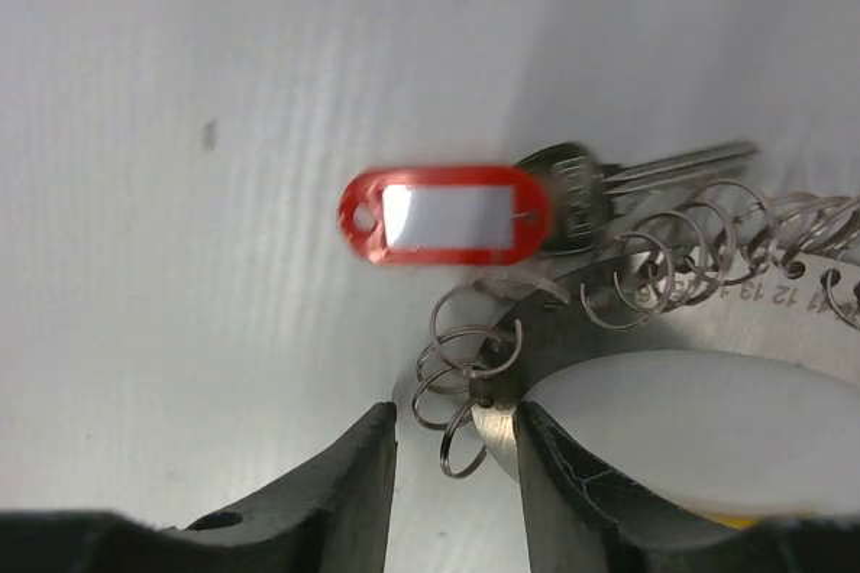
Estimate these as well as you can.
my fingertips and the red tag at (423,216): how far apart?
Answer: Looks like 5.2 centimeters.
